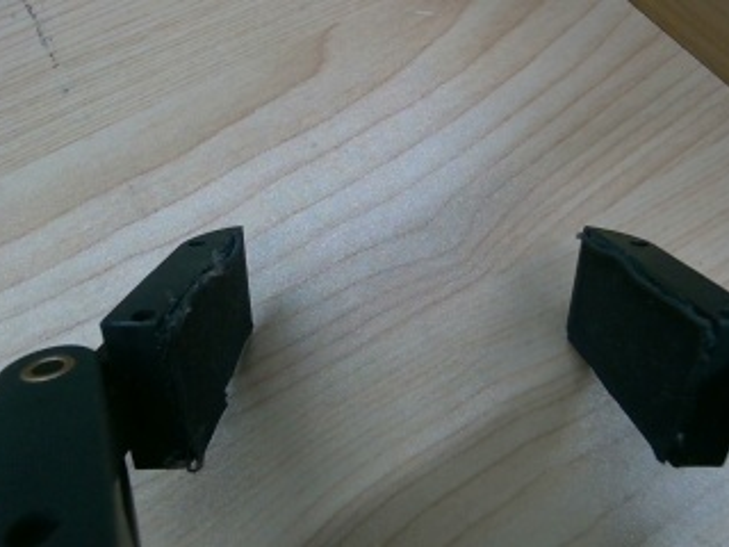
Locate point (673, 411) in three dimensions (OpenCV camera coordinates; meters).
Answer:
(0.039, 0.017, 0.061)

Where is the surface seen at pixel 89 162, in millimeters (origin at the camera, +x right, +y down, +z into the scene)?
(-68, -27, 124)

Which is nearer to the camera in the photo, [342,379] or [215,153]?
[342,379]

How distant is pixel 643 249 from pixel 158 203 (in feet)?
0.337

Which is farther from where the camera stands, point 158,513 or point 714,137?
point 714,137

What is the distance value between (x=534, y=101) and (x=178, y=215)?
3.63 inches

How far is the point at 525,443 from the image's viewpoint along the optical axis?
94 millimetres

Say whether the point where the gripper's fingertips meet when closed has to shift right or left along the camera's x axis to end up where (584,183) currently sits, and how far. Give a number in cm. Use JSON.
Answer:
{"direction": "right", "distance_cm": 3.9}

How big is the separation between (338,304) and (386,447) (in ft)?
0.102

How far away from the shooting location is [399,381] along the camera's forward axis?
10.0 centimetres

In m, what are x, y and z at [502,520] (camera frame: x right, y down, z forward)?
(0.025, 0.045, 0.089)

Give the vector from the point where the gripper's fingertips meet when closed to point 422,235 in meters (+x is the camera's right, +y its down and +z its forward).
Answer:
(0.000, -0.011, 0.001)

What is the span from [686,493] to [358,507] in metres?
0.061

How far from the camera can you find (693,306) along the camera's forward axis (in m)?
0.058

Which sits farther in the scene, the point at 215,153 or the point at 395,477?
the point at 215,153

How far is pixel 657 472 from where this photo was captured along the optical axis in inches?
3.58

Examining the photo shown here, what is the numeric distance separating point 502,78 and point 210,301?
0.317 feet

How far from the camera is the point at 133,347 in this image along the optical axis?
6.2 centimetres

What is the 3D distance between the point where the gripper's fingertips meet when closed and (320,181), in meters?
0.035

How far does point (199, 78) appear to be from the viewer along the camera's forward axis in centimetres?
13.3

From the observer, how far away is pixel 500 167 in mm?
118

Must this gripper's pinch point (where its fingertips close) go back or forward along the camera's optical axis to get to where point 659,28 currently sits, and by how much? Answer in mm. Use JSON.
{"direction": "forward", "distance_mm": 21}

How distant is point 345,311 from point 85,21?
0.383ft

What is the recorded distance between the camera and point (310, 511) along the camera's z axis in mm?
92

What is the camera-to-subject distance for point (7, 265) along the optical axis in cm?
11.4
